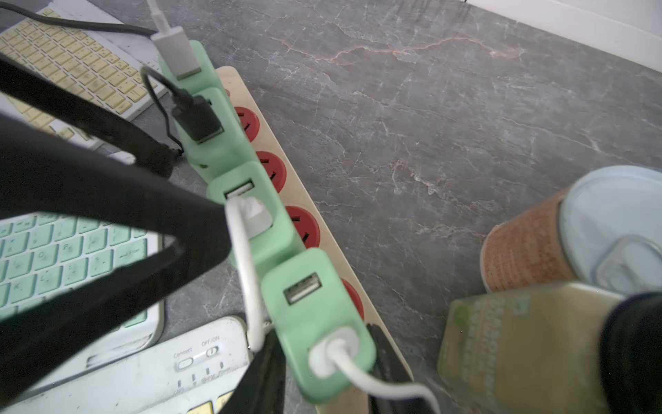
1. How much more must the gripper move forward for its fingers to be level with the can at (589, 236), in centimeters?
That'd be 1.9 cm.
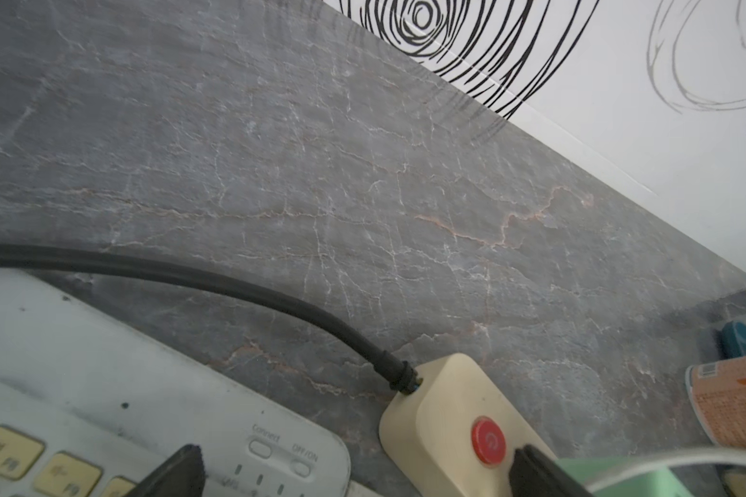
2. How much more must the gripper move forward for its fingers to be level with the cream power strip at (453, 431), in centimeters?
That'd be 2.2 cm.
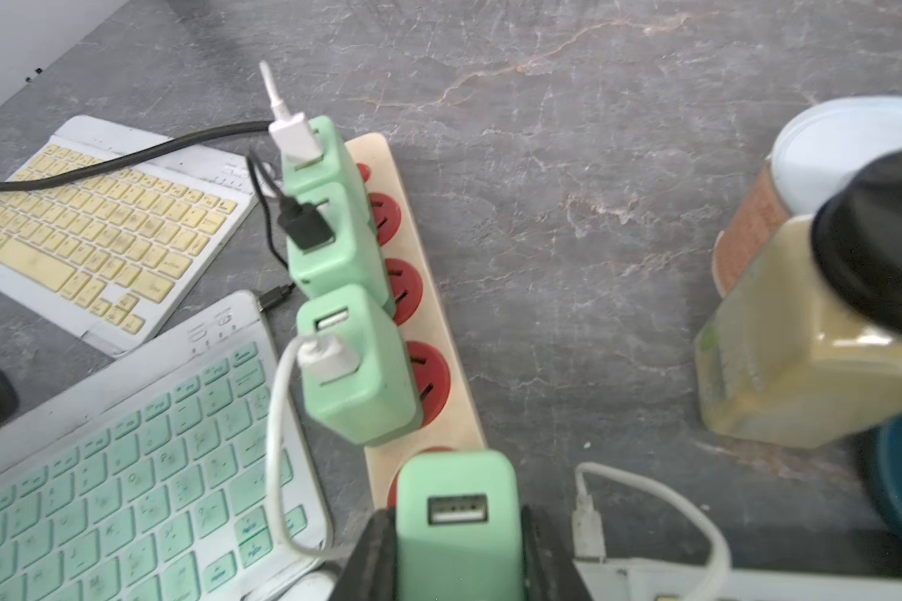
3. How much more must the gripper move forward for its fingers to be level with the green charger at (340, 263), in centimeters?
That'd be 6.9 cm.
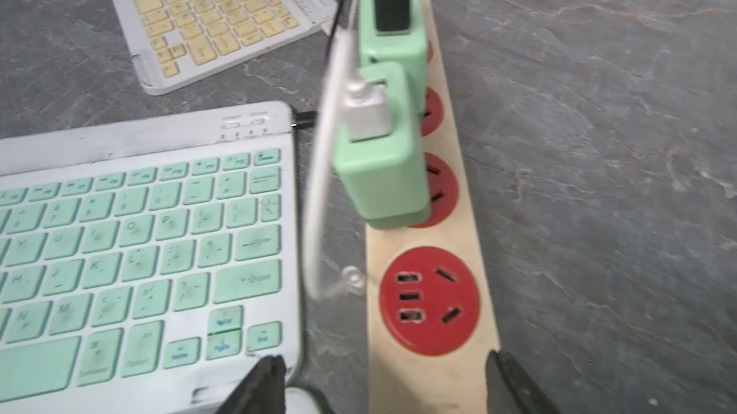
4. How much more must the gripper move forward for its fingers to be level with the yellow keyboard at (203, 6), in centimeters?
That'd be 23.9 cm.
